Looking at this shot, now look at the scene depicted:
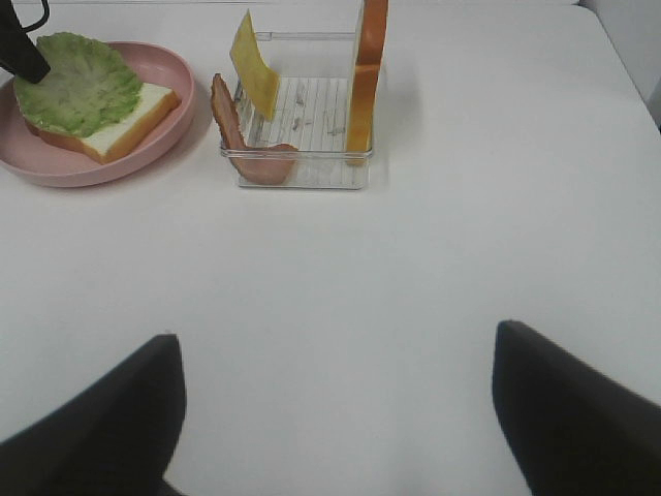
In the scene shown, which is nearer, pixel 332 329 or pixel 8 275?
pixel 332 329

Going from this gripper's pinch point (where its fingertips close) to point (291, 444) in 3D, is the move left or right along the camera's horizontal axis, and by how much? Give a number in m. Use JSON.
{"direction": "left", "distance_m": 0.025}

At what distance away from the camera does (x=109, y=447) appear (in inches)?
3.31

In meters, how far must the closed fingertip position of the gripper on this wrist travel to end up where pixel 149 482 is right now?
0.044

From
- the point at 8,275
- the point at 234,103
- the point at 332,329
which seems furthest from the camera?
the point at 234,103

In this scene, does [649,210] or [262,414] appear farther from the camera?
[649,210]

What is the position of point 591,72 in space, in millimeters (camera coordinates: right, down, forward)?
(286, -171, 570)

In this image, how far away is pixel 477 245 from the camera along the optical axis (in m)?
0.425

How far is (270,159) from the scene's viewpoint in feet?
1.475

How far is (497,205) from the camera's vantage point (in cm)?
45.2

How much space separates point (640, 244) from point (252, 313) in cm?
31.6

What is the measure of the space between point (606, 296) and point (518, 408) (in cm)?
33.3

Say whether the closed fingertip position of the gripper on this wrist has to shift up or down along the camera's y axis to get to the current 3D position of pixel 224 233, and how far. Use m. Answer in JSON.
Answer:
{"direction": "up", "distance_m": 0.028}

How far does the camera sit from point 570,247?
16.61 inches

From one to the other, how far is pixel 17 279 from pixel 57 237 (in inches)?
1.82

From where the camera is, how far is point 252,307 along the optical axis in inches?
15.48

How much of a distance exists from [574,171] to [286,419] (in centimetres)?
33.8

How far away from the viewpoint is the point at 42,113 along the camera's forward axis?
0.492m

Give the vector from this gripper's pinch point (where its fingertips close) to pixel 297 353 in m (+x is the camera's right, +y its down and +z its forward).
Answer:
(-0.023, 0.058, 0.247)

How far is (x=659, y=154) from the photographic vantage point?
19.22 inches

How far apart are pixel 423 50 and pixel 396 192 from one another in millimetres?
230

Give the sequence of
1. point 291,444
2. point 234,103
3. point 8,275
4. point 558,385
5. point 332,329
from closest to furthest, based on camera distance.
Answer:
point 558,385, point 291,444, point 332,329, point 8,275, point 234,103

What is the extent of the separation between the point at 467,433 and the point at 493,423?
0.019 metres

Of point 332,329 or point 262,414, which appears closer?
point 262,414

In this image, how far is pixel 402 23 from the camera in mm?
642

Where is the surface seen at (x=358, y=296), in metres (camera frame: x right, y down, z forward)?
(0.022, 0.052, 0.397)

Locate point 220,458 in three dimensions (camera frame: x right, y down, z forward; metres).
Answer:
(-0.068, 0.143, 0.325)
